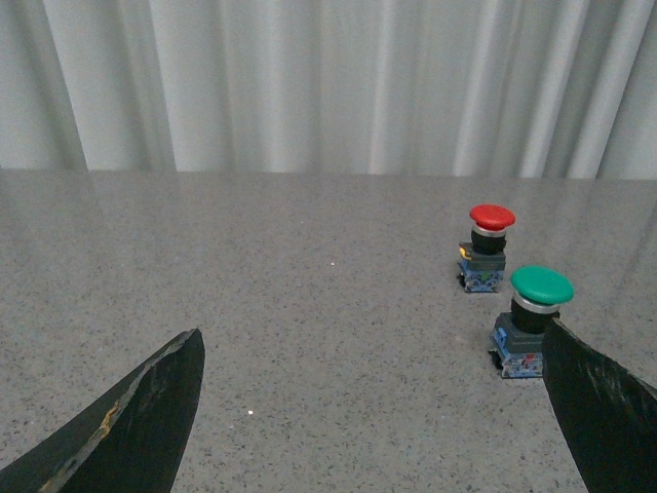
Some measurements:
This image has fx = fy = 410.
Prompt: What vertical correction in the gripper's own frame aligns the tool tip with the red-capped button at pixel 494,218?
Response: 8.3 centimeters down

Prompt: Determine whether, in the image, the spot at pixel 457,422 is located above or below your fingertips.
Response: below

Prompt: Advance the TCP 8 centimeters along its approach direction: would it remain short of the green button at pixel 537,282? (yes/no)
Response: yes

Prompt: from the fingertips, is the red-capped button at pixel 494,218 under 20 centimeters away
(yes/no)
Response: no

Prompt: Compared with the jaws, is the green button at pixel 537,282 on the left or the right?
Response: right

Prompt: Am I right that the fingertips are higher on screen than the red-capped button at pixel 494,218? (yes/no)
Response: no

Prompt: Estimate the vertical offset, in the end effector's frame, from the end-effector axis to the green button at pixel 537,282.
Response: 8.5 centimeters down

